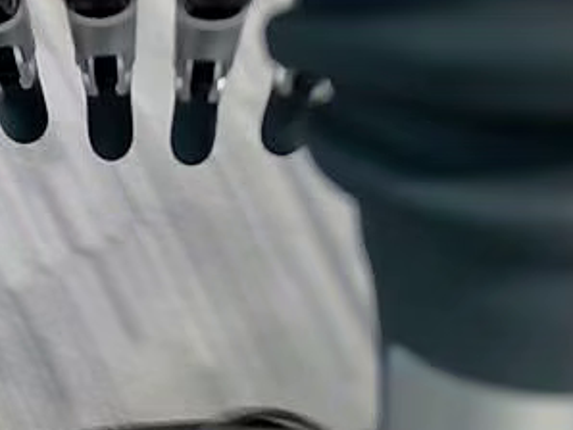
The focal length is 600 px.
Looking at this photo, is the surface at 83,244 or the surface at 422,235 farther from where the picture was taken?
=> The surface at 83,244.
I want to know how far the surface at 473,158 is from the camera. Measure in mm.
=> 66 millimetres.
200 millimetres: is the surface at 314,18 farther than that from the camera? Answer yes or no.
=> No.
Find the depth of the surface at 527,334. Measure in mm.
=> 70 millimetres.
